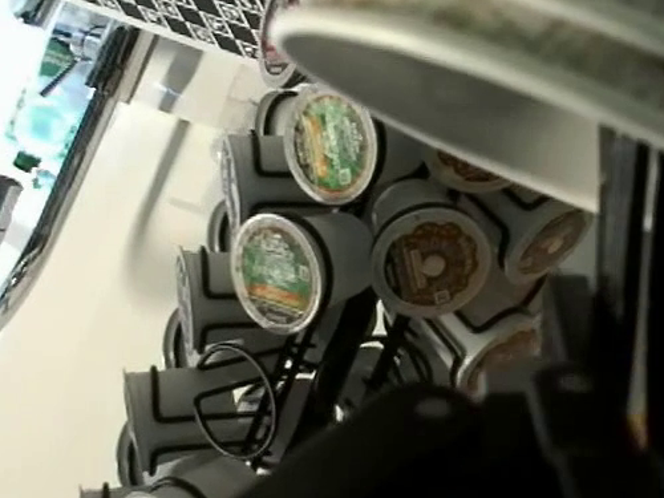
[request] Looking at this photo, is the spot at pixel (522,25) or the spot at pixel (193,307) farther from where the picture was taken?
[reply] The spot at pixel (193,307).
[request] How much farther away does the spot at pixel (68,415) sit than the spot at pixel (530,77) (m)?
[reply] 1.039 m.
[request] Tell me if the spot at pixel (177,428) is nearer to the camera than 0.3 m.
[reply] No.
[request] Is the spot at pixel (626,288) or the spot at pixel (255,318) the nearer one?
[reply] The spot at pixel (626,288).
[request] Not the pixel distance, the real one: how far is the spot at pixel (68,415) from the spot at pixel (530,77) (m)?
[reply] 1.104 m.
